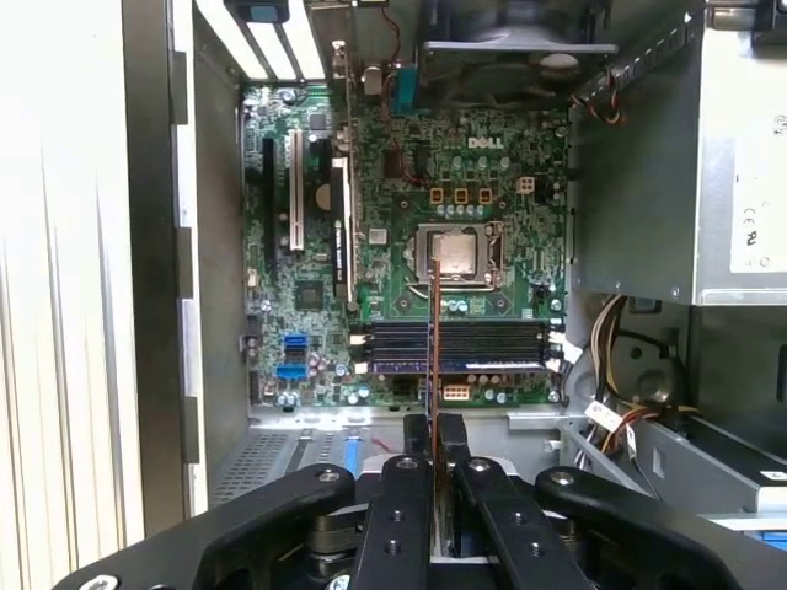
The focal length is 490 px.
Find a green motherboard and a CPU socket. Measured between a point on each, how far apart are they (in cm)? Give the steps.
Green motherboard: at (458, 187), depth ≈ 37.0 cm
CPU socket: at (469, 248), depth ≈ 36.8 cm
Offset in the image plane ≈ 4.8 cm
Depth offset = 37.0 - 36.8 = 0.2 cm
Straight-line distance = sqrt(offset in the image plane^2 + depth offset^2) = sqrt(4.8^2 + 0.2^2) = 4.8 cm
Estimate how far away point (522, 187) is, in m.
0.363
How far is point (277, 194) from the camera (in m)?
0.362
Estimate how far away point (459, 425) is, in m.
0.158
